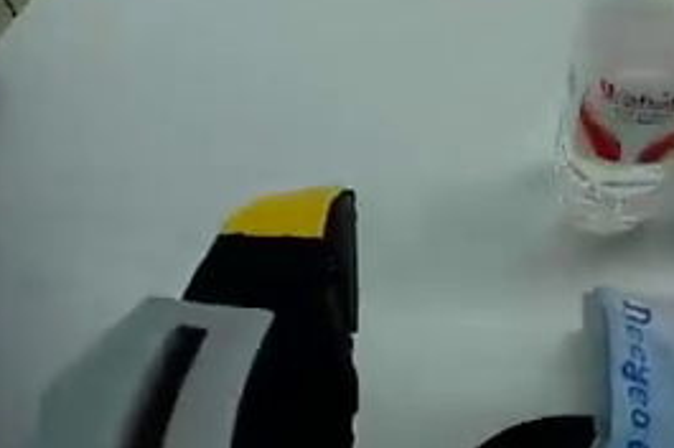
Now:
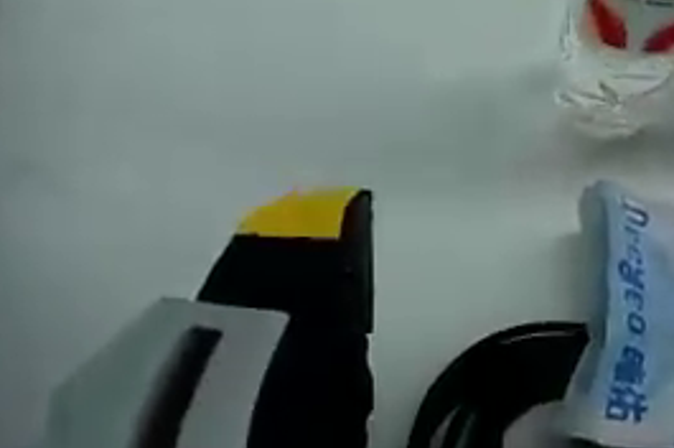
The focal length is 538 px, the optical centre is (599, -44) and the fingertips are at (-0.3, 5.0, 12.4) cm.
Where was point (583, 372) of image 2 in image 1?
out of view
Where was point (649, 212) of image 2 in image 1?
[652, 309]
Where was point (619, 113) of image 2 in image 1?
[619, 211]
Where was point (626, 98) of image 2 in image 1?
[625, 199]
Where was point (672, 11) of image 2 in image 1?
[664, 127]
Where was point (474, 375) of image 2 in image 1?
out of view
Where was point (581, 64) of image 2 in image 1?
[576, 173]
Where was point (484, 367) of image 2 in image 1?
out of view
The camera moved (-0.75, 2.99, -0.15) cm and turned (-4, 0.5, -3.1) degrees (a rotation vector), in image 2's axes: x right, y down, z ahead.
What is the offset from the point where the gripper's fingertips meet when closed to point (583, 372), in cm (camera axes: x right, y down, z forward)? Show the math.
Match in image 1: out of view, so can't triangulate
Depth ≈ 12.8 cm
Right of the camera ≈ -0.5 cm
Down from the camera ≈ 12.7 cm
From the fingertips = (right, down, depth) - fingertips = (-0.5, 12.7, 12.8) - (-0.3, 5.0, 12.4) = (-0.2, 7.7, 0.4) cm
Between the fingers? no
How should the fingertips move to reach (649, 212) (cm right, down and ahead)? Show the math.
Match in image 1: (652, 309)
Lens distortion: too large to triangulate
Depth ≈ 19.5 cm
Right of the camera ≈ 2.0 cm
Down from the camera ≈ 10.1 cm
From the fingertips = (right, down, depth) - fingertips = (2.0, 10.1, 19.5) - (-0.3, 5.0, 12.4) = (2.3, 5.1, 7.1) cm
Between the fingers? no
